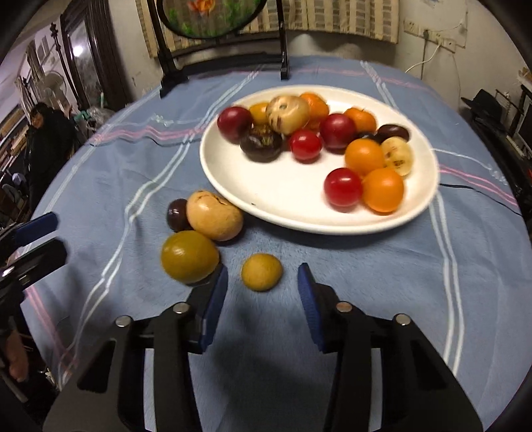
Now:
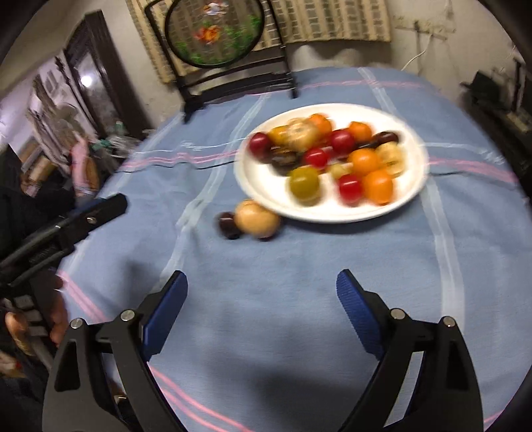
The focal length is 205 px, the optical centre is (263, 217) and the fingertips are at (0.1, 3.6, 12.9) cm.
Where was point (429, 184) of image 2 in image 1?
[439, 196]
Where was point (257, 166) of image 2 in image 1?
[228, 147]
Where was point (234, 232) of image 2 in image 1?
[184, 228]
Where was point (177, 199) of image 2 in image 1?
[131, 179]
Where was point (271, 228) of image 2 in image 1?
[233, 229]
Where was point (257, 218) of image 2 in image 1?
[214, 215]
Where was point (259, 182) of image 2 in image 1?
[226, 167]
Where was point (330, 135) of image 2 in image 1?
[324, 118]
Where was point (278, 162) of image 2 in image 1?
[255, 143]
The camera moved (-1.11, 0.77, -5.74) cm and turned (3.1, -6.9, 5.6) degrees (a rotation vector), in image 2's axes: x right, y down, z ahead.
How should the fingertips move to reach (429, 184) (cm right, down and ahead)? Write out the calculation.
In image 1: (439, 196)
Lens distortion: noticeable, but triangulation still works here
Without the rotation = (439, 196) rotated by (-3.1, 6.9, -5.6) degrees = (483, 185)
Shift in x = 483 − 429 = 54 px
Pixels from centre = 483 − 263 = 220 px
Depth = (focal length × move right − pixels from centre × move ahead) / shift = (205 × (-1.11) − 220 × (-5.74)) / 54 = (-227.55 − (-1262.8)) / 54 = 1035.25 / 54 = 19.2 cm
Right of the camera ≈ 20.8 cm
Down from the camera ≈ -4.1 cm
Offset = (right, down, depth) − fingertips = (20.8, -4.1, 19.2) − (0.1, 3.6, 12.9) = (20.7, -7.7, 6.3) cm
Between the fingers? no
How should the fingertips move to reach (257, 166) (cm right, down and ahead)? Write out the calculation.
In image 1: (228, 147)
Lens distortion: too large to triangulate
Depth by eye ≈ 28.2 cm
Right of the camera = (x − centre x) × depth / focal length = (257 − 263) × 28.2 / 205 = -0.8 cm
Down from the camera = (y − centre y) × depth / focal length = (166 − 217) × 28.2 / 205 = -7.0 cm
Offset = (right, down, depth) − fingertips = (-0.8, -7.0, 28.2) − (0.1, 3.6, 12.9) = (-0.9, -10.6, 15.3) cm
Between the fingers? no
